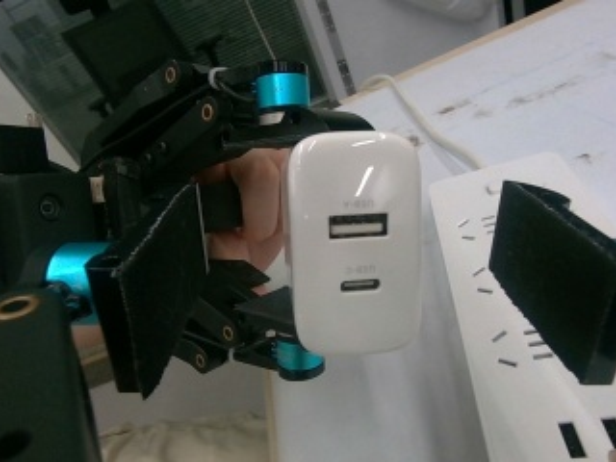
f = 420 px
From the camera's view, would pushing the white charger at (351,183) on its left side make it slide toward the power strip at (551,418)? Yes.
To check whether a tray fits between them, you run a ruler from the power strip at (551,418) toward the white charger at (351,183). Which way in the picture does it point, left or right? Left.
